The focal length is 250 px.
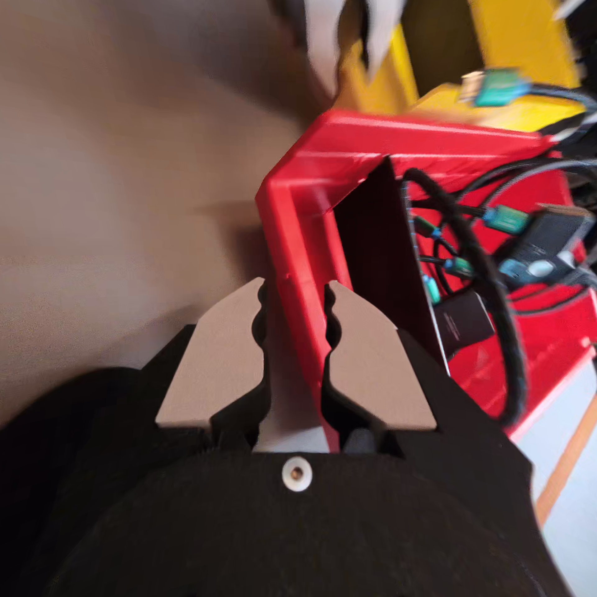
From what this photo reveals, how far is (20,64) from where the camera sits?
153 millimetres

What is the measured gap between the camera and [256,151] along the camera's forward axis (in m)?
0.22

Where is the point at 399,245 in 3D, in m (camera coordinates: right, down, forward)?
(0.073, -0.038, 0.180)

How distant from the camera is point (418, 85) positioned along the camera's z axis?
0.30 m

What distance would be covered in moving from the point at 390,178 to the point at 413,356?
0.14m

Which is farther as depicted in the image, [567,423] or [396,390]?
[567,423]

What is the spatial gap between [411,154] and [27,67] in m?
0.25

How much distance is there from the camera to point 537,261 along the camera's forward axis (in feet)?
0.71

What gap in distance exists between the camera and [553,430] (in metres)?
0.39

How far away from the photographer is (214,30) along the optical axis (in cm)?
21.1

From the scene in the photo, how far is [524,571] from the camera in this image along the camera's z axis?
0.04 m

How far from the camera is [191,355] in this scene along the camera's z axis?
8.0cm

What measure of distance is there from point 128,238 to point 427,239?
30.6cm

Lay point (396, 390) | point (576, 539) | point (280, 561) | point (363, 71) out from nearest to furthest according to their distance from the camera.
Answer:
point (280, 561), point (396, 390), point (363, 71), point (576, 539)

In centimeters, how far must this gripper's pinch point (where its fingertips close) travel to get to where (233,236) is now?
8.8

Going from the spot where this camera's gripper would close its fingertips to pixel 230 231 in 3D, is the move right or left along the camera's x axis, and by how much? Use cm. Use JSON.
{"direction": "left", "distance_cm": 5.4}

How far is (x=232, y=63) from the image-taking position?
21.6 centimetres

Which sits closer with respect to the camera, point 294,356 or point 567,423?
point 294,356

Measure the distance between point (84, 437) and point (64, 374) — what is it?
0.04 m

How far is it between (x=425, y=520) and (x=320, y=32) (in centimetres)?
26.8

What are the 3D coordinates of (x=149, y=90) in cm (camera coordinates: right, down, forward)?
(-11.0, -15.3, 18.4)

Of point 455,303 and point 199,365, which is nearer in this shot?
point 199,365

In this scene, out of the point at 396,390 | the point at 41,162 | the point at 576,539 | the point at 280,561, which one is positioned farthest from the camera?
the point at 576,539

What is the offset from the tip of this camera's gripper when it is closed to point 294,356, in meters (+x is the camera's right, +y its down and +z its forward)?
(-0.003, 0.058, 0.069)

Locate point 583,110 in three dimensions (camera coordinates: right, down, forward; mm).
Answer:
(341, -225, 300)

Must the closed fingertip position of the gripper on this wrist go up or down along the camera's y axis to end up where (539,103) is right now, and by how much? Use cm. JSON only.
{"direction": "up", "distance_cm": 17.0}

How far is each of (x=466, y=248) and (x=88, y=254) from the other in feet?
0.70
